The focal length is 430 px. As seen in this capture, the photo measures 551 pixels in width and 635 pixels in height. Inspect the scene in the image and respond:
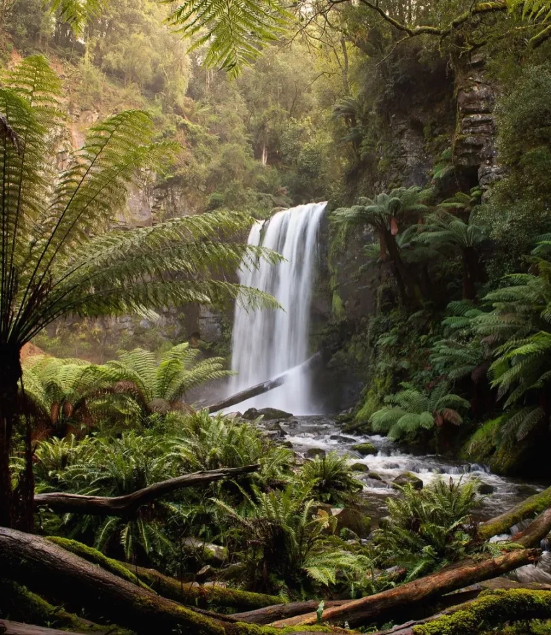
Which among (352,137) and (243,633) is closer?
(243,633)

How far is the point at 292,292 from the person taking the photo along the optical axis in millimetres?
16609

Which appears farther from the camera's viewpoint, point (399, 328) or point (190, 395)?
point (190, 395)

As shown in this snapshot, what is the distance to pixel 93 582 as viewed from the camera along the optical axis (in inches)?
53.1

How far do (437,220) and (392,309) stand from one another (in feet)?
11.7

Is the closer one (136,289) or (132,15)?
(136,289)

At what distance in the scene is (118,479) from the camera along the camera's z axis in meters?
3.08

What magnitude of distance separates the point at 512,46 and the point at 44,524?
8.59 metres

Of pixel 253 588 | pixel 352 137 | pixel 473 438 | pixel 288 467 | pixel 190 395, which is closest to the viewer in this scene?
pixel 253 588

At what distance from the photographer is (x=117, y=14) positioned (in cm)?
2166

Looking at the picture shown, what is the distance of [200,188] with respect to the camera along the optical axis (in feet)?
71.8

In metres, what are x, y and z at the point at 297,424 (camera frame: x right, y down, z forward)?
(0.56, 2.76, 11.12)

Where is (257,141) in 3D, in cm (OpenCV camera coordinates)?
(-107, -1041, 2552)

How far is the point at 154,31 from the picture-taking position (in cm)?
2219

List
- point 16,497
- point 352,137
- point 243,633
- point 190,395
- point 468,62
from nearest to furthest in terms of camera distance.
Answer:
point 243,633, point 16,497, point 468,62, point 352,137, point 190,395

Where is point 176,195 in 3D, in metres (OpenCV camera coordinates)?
(-4.94, -6.14, 21.59)

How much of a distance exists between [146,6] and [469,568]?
26630 millimetres

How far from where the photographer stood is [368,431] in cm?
962

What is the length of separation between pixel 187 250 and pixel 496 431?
228 inches

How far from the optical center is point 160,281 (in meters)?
2.79

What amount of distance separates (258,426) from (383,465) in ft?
9.99

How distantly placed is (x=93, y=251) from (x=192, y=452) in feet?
6.19

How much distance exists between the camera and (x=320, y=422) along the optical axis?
11727 mm
